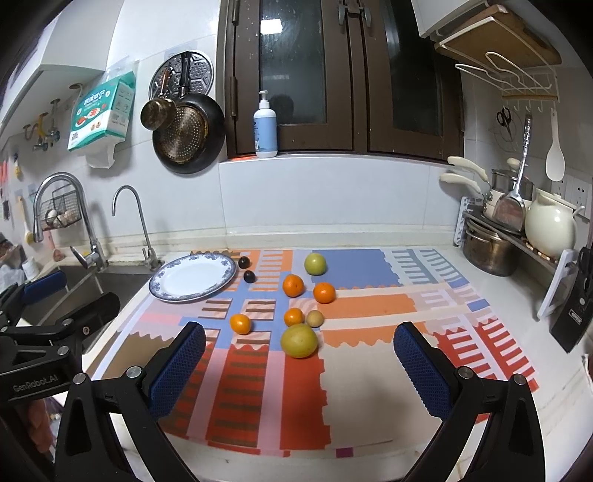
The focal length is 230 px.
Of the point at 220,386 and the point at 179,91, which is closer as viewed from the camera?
the point at 220,386

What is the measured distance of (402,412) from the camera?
0.206 meters

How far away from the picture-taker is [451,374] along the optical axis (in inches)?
2.44

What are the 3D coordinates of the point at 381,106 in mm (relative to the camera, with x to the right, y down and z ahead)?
(234, -426, 524)

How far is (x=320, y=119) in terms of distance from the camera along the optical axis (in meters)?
0.561

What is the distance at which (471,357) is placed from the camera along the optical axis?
0.254 m

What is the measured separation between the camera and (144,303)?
1.324ft

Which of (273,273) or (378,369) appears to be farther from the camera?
(273,273)

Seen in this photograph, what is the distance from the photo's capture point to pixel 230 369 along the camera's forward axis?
0.913 feet

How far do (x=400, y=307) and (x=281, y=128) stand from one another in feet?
1.774

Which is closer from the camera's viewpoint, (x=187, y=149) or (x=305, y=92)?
(x=187, y=149)

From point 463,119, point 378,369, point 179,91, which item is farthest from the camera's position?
point 463,119

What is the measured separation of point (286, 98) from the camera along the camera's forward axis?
53.6 centimetres

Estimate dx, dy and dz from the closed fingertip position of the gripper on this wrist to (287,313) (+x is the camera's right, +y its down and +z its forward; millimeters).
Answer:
(-21, 56, 228)

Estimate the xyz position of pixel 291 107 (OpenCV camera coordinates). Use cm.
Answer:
(-2.4, -41.5, 54.8)

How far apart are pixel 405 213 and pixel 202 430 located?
26.45 inches

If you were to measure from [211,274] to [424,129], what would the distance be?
2.409ft

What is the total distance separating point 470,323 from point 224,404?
0.421 metres

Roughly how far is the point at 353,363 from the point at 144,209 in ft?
2.333

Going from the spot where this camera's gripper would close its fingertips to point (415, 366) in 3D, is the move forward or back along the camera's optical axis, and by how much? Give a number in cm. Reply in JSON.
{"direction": "back", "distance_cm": 4.8}

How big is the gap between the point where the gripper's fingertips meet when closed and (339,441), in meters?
0.179

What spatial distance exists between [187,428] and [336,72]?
31.98 inches

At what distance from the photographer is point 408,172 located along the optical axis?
0.550 m

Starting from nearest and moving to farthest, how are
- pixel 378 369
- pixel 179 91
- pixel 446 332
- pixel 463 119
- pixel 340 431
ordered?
pixel 340 431, pixel 378 369, pixel 446 332, pixel 179 91, pixel 463 119

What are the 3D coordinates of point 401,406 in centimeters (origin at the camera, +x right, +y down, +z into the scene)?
(12.3, 18.5, 21.3)

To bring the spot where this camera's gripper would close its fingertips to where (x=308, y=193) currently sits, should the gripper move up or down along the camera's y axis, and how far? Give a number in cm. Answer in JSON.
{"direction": "up", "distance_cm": 19.8}

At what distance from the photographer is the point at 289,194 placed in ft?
1.921
